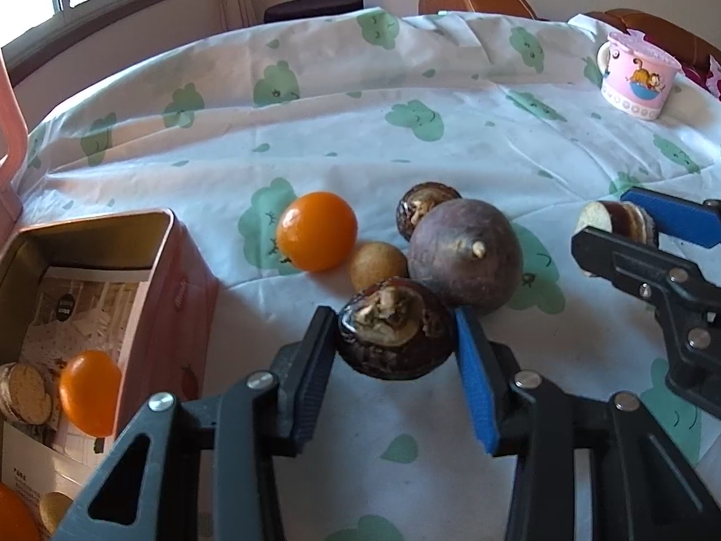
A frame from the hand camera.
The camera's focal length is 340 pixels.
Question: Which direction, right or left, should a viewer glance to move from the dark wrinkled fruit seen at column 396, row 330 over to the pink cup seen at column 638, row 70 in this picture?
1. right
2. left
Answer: 1

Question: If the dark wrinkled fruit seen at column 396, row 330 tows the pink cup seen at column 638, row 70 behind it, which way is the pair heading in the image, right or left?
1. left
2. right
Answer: 1

